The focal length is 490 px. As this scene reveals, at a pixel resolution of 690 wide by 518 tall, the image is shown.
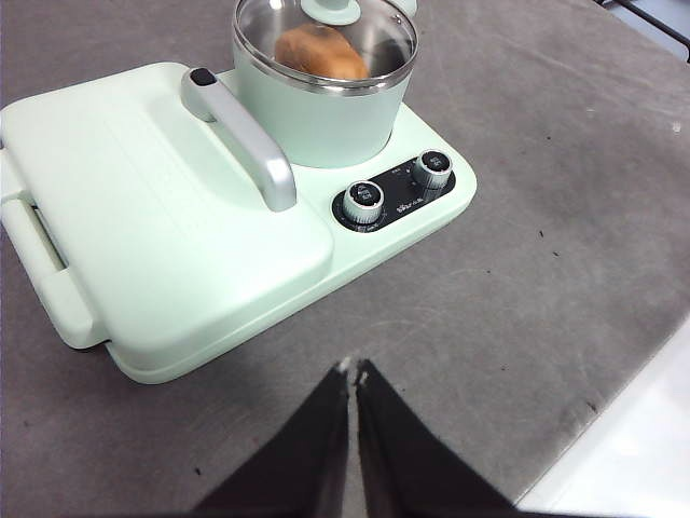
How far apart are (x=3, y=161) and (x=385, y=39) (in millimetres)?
318

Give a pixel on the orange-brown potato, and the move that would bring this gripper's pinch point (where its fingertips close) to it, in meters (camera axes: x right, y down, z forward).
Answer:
(320, 53), offset (-0.028, -0.200, 0.282)

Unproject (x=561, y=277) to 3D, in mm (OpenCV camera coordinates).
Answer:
(209, 18, 495)

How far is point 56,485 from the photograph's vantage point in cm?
32.3

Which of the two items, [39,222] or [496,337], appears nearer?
[39,222]

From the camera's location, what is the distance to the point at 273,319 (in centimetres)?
36.8

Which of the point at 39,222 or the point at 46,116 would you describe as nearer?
the point at 39,222

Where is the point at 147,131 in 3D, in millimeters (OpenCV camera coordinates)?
(-164, -102, 391)

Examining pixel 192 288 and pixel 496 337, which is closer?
pixel 192 288

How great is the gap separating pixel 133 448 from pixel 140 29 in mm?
502

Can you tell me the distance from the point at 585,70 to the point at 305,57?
1.661ft

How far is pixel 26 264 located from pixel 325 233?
0.20m

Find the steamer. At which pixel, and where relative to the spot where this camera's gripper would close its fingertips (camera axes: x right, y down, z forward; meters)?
(322,101), offset (-0.025, -0.152, 0.259)

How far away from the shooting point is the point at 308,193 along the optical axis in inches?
16.69

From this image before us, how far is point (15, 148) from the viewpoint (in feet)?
1.19

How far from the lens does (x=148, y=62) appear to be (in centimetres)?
57.3

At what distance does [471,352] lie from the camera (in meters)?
0.43

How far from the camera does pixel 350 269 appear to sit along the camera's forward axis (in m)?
0.39

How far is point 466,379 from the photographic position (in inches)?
16.31
